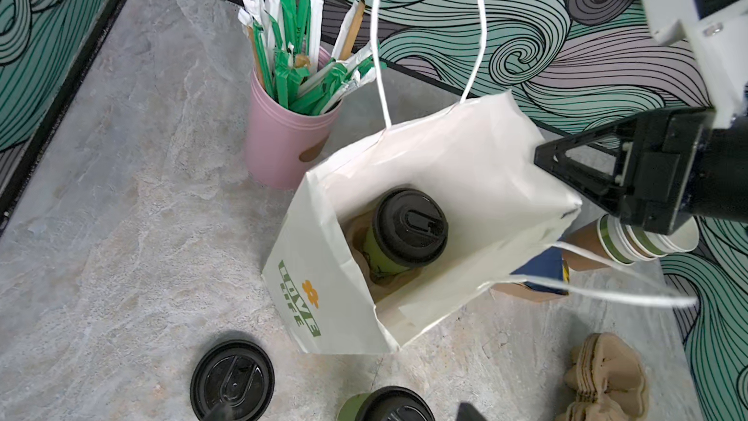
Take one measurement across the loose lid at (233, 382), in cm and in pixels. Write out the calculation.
Actual span ≈ 8.8 cm
Opposite edges: (194, 370), (272, 394)
Span in pixels = √((272 - 194)² + (394 - 370)²) = 82 px
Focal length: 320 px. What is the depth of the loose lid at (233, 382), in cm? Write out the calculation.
Distance from the camera = focal length × actual span / span in pixels = 320 × 8.8 / 82 = 34.3 cm
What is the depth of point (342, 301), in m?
0.227
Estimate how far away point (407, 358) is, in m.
0.450
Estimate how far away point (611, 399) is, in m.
0.497
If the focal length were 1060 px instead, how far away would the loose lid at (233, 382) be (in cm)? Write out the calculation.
Distance from the camera = focal length × actual span / span in pixels = 1060 × 8.8 / 82 = 113.8 cm
